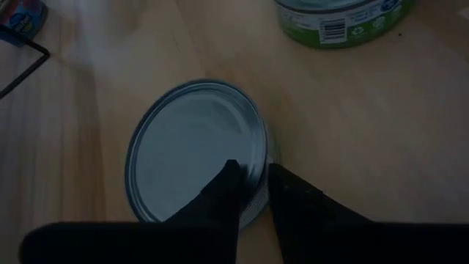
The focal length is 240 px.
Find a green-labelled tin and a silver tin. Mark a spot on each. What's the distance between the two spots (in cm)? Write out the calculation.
Green-labelled tin: pixel (327, 24), depth ≈ 12.4 cm
Silver tin: pixel (202, 127), depth ≈ 12.5 cm
Offset across the image ≈ 8.5 cm
Depth offset = 12.5 − 12.4 = 0.1 cm
Total distance = √(offset across the image² + depth offset²) = √(8.5² + 0.1²) = 8.5 cm
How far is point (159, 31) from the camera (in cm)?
21.6
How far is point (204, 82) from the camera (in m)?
0.13
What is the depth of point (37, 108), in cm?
26.1
